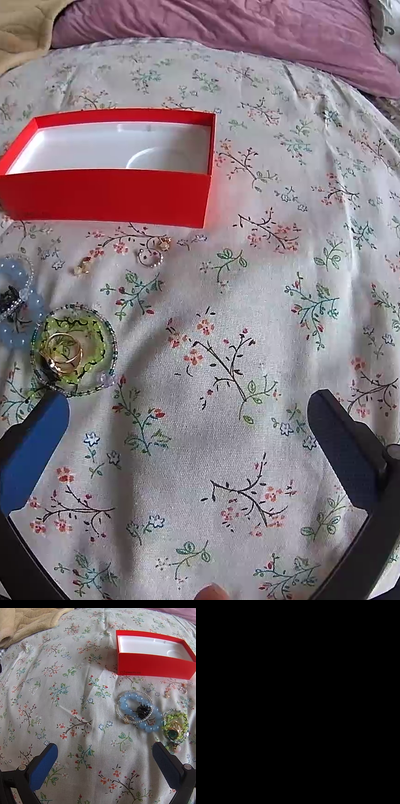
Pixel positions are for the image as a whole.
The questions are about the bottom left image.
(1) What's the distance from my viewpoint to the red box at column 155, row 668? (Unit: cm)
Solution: Roughly 18.3 centimeters from the viewpoint.
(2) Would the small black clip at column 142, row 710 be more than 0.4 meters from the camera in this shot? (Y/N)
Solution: N
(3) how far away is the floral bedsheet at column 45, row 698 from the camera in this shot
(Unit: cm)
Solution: Depth: 20.5 centimeters.
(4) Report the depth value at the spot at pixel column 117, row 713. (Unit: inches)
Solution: That's 6.9 inches.
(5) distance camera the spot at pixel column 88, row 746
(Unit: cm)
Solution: I'd say 15.5 centimeters.
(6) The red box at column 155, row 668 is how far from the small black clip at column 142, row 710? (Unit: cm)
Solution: They're about 9.2 centimeters apart.
